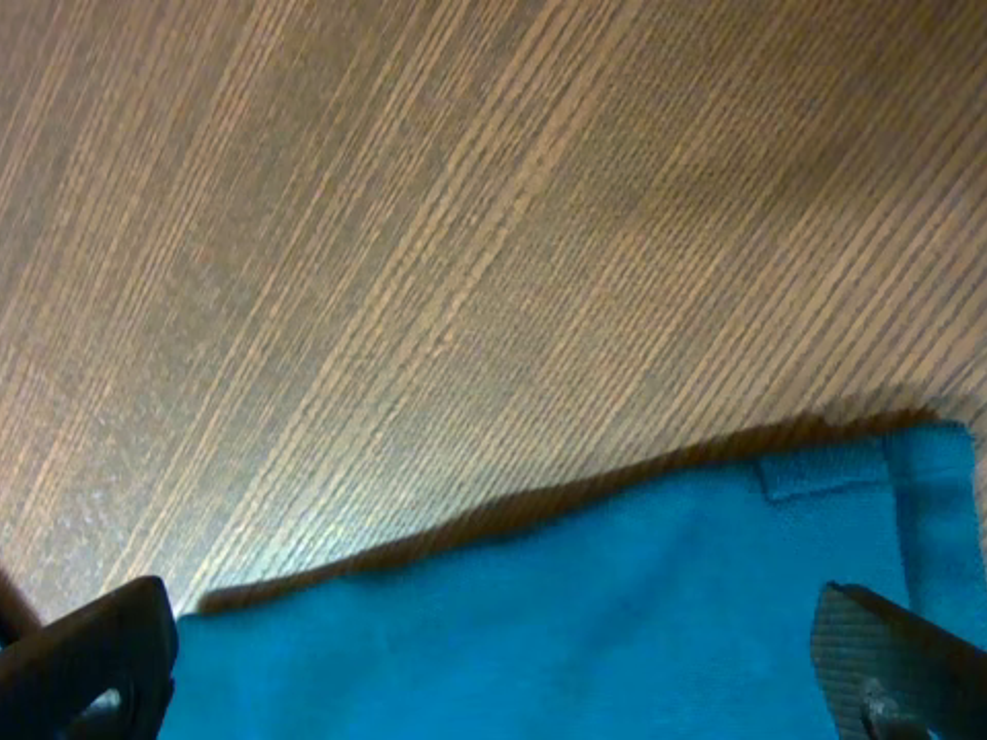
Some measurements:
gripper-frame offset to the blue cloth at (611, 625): 3 cm to the right, 6 cm down and 6 cm forward
